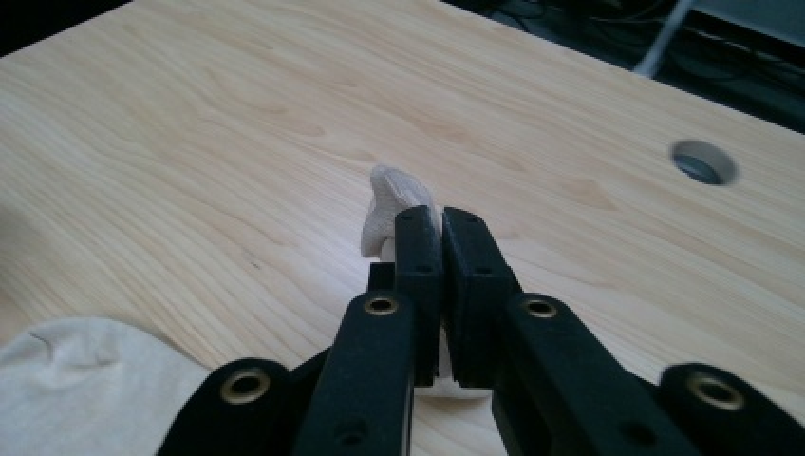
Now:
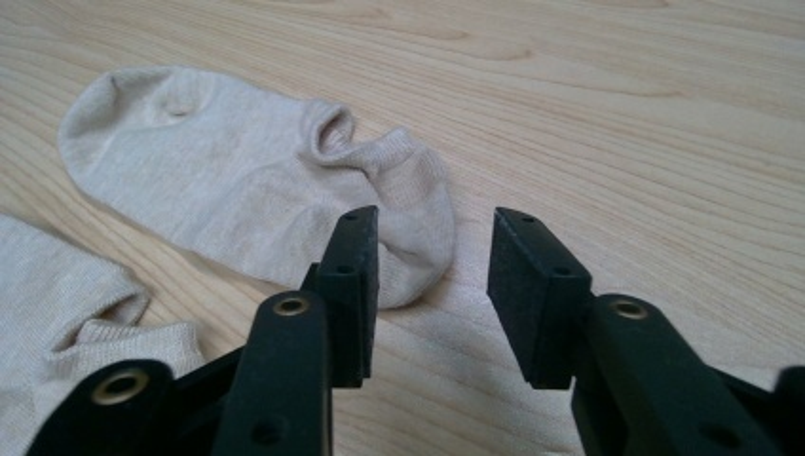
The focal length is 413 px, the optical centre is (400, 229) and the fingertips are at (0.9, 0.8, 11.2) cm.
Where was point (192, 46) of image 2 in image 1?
[264, 185]
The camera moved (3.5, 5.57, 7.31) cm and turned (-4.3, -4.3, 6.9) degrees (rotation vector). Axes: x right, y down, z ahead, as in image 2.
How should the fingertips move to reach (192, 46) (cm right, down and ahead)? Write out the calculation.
Same point in image 1: (264, 185)
Lens distortion: small
Corrected for the turn = (264, 185) rotated by (4.3, 4.3, -6.9) degrees = (290, 169)
Shift in y = 169 - 46 = 123 px
Pixels from centre = 169 - 229 = -60 px
Depth = (focal length * move down - pixels from centre * move ahead) / shift = (413 * 5.57 - (-60) * 7.31) / 123 = (2300.41 - (-438.6)) / 123 = 2739.01 / 123 = 22.3 cm
Right of the camera = (x - centre x) * depth / focal length = (192 - 400) * 22.3 / 413 = -11.2 cm
Down from the camera = (y - centre y) * depth / focal length = (46 - 229) * 22.3 / 413 = -9.9 cm
From the fingertips = (right, down, depth) - fingertips = (-11.2, -9.9, 22.3) - (0.9, 0.8, 11.2) = (-12.1, -10.7, 11.1) cm
Between the fingers? no
